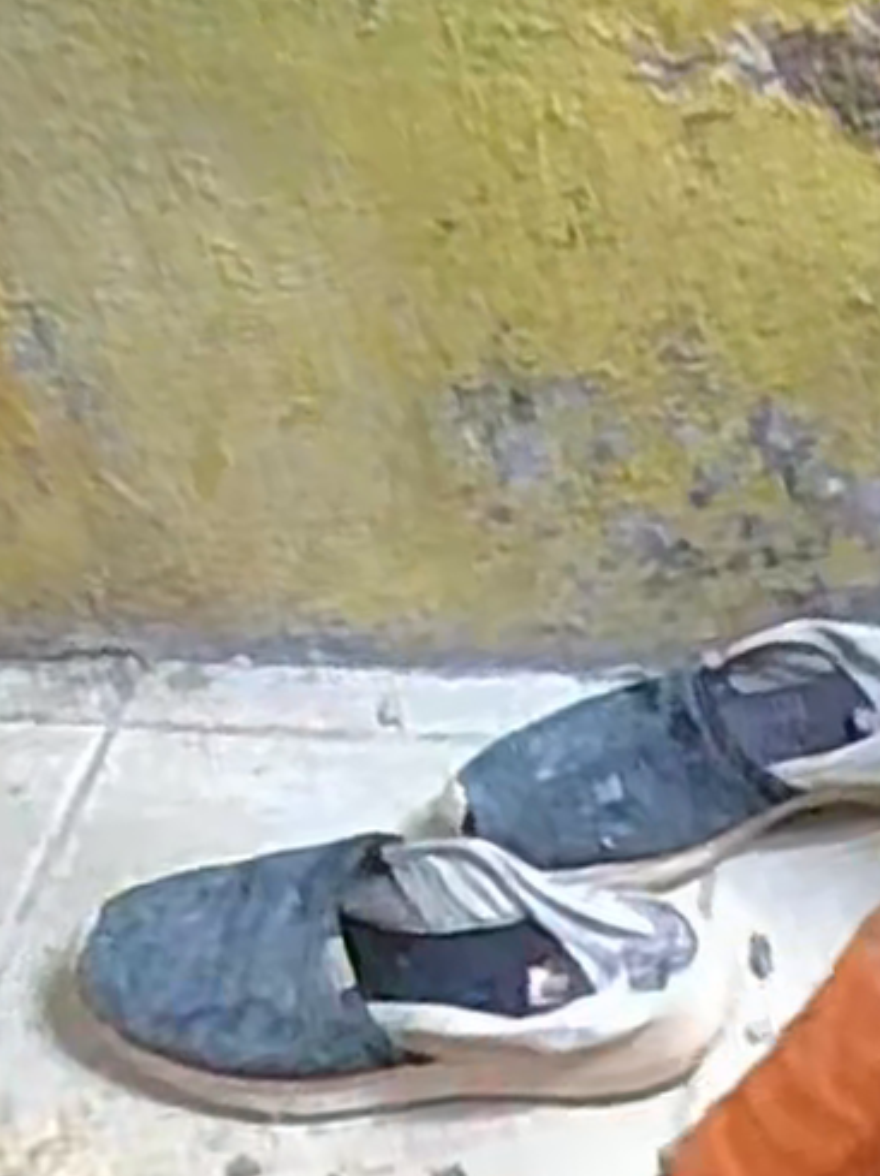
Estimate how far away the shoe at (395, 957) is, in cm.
75.3
